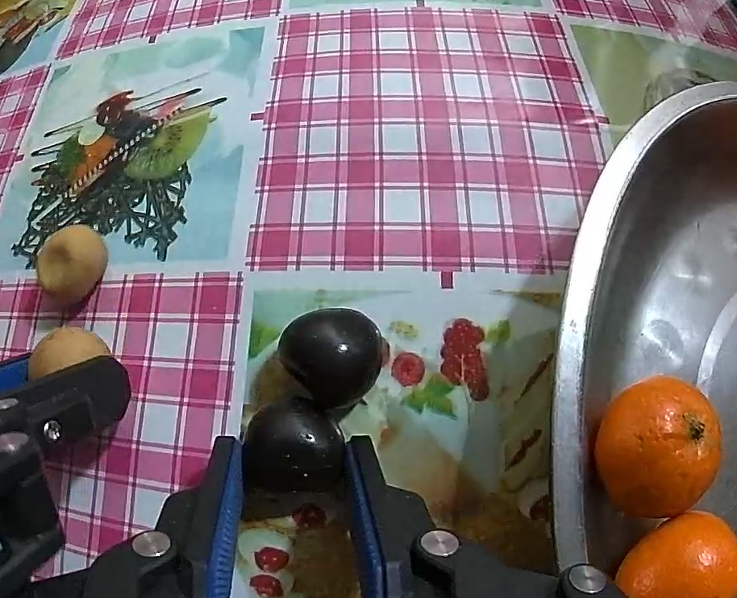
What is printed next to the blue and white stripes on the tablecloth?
The checks are pink and white, not blue stripes.
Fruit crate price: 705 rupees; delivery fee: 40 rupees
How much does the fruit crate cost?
The fruit crate costs 705 rupees.
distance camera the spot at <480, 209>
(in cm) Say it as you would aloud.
fifteen centimetres
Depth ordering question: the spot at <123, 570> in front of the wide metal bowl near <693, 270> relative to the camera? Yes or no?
yes
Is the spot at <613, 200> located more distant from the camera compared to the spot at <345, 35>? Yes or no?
no
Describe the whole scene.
A table is covered with a pink and white checked cloth printed with food pictures. Two shiny dark rounded objects sit near the black and blue gripper jaws, and two light brown rounded objects are on the left. On the right, a shiny container holds orange fruit.
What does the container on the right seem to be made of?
Shiny metal, perhaps steel
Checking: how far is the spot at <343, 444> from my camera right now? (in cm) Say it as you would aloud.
twelve centimetres
